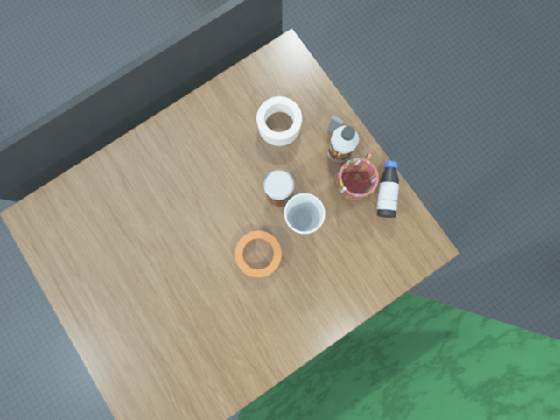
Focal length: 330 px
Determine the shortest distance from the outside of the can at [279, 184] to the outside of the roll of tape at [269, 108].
95 mm.

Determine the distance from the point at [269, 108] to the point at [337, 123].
174 mm.

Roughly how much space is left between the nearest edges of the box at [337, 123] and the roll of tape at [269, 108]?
70 mm.

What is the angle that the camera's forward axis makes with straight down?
8 degrees.

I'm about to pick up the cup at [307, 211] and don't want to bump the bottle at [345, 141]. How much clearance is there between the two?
134 mm.

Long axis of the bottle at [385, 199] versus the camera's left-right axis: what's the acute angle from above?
82 degrees.

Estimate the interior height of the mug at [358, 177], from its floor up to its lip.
81 mm.

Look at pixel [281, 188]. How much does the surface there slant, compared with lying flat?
0 degrees.

